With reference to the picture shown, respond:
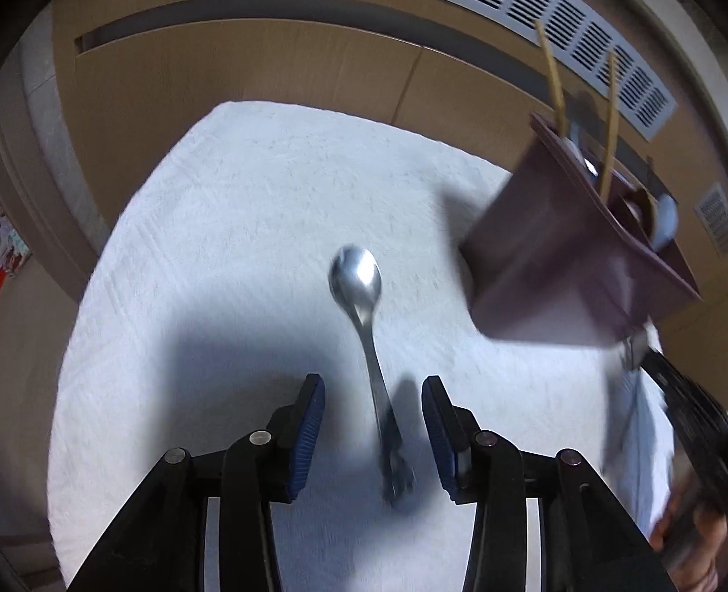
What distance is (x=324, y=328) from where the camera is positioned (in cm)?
14.0

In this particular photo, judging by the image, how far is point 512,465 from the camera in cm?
6.1

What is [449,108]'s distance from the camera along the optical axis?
0.789 ft

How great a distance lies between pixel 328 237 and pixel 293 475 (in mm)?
128

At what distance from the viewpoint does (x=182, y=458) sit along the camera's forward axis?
63mm

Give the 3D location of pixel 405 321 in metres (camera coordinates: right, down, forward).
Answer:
(0.022, 0.013, 0.153)

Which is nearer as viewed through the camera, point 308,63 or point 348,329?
point 348,329

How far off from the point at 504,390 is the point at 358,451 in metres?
0.090

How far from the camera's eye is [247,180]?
17.1 cm

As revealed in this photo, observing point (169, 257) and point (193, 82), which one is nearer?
point (169, 257)

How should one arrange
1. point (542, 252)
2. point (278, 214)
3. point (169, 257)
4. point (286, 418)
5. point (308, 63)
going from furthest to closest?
point (308, 63) > point (278, 214) > point (169, 257) > point (542, 252) > point (286, 418)

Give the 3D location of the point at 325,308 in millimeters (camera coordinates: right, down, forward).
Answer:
(-19, 6, 145)

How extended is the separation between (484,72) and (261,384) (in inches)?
11.99

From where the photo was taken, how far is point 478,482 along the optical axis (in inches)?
2.63

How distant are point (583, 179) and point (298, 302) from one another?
0.458 ft

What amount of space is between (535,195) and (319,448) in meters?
0.153

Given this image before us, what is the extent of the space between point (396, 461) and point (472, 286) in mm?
114

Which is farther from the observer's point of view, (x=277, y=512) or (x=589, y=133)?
(x=589, y=133)

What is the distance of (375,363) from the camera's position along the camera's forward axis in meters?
0.137

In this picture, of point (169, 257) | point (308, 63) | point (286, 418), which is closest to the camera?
point (286, 418)

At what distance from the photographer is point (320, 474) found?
0.107m

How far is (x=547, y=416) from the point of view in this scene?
0.146m

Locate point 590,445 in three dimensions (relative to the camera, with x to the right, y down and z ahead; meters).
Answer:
(0.161, 0.105, 0.142)
